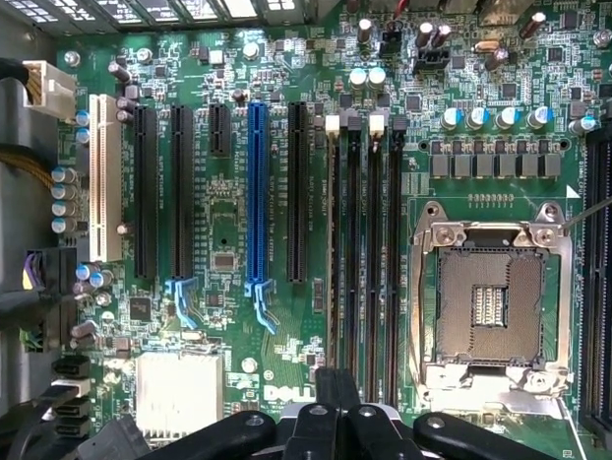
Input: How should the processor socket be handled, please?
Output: Gently, without touching its contacts.
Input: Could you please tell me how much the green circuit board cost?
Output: I'm sorry, but the photo doesn't show what the board cost.
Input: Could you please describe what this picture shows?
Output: It shows a green Dell computer motherboard seen from above, with expansion slots, memory slots and an empty processor socket, and a black gripper at the bottom edge.
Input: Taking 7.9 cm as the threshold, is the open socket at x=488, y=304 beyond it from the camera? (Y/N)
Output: Y
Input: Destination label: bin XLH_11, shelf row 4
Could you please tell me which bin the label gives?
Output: Bin XLH_11.
